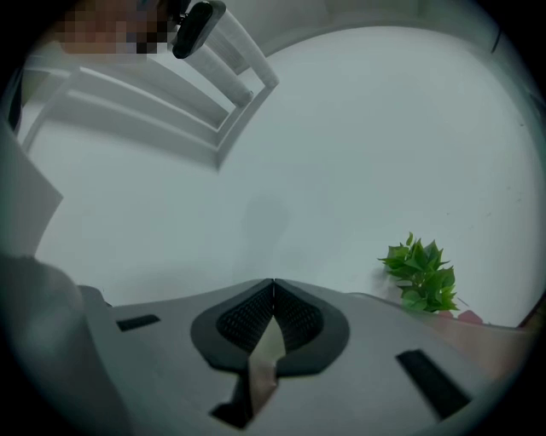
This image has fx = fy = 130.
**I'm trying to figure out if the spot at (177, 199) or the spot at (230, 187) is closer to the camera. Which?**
spot at (177, 199)

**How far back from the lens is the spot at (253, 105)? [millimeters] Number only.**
620

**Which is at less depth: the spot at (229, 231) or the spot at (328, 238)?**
spot at (328, 238)

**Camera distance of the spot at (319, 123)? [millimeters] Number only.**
450

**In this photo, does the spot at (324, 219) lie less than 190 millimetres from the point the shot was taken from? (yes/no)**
no

